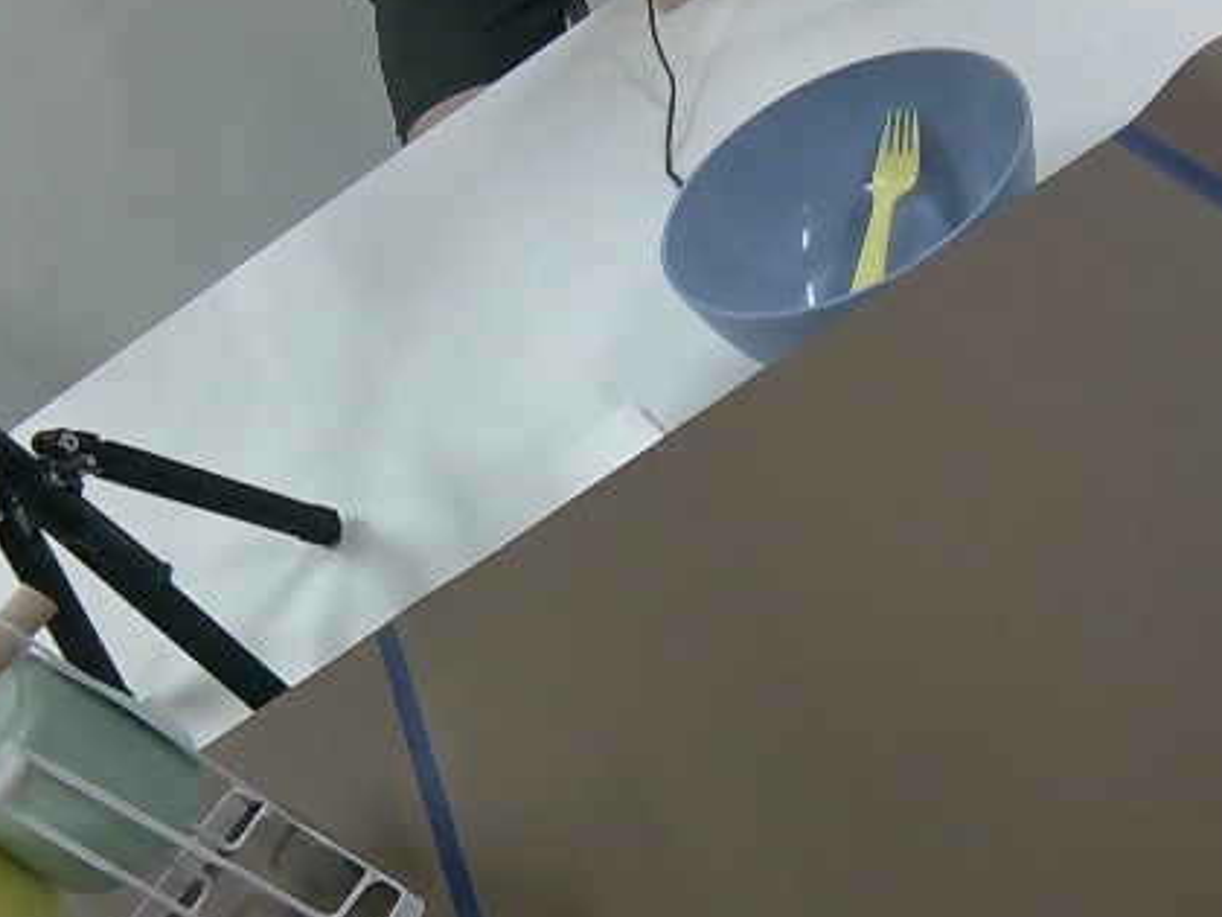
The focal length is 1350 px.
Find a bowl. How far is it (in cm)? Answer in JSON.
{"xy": [763, 231], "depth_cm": 74.2}
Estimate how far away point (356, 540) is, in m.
0.86
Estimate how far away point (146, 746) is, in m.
0.48
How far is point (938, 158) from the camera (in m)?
0.72
